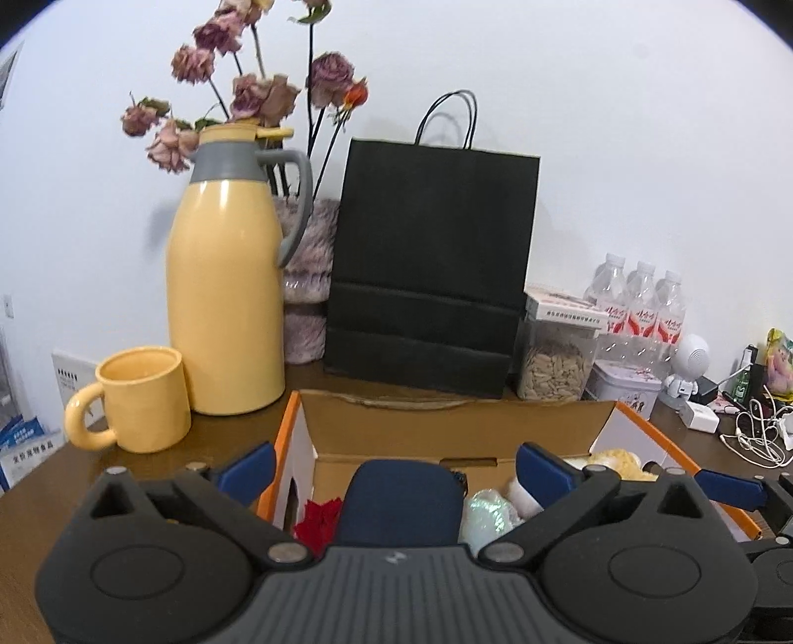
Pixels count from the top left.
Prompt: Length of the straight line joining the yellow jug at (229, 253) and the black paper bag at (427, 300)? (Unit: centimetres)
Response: approx. 25.1 cm

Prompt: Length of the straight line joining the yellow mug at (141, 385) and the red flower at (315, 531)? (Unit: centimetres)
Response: approx. 19.9 cm

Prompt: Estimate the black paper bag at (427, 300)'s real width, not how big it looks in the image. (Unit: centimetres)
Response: approx. 24.7 cm

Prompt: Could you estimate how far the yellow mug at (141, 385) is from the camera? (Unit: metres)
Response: approx. 0.266 m

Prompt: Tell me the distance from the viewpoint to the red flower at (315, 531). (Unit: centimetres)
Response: approx. 21.4 cm

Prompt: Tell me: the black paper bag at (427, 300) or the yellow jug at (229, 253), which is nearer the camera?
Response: the yellow jug

